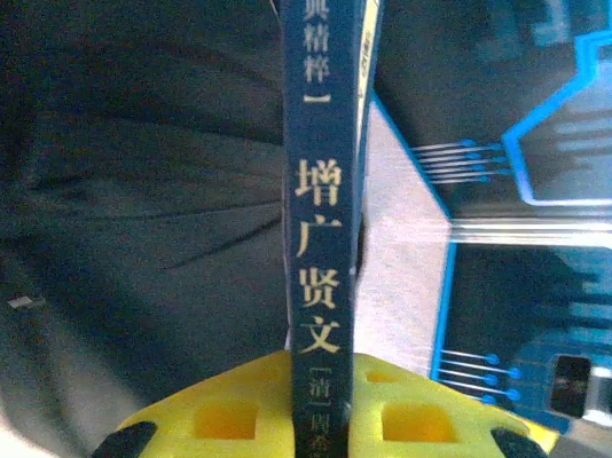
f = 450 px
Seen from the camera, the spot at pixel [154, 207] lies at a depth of twenty-seven centimetres.
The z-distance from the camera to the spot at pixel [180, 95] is twenty-five centimetres.
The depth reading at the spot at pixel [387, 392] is seven centimetres.
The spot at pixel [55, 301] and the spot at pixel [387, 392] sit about twenty-one centimetres from each other.
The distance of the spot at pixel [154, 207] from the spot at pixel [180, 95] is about seven centimetres.
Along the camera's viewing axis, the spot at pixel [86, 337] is twenty-four centimetres out.
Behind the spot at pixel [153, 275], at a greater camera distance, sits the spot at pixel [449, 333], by sixty-one centimetres.
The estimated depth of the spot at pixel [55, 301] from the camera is twenty-three centimetres.
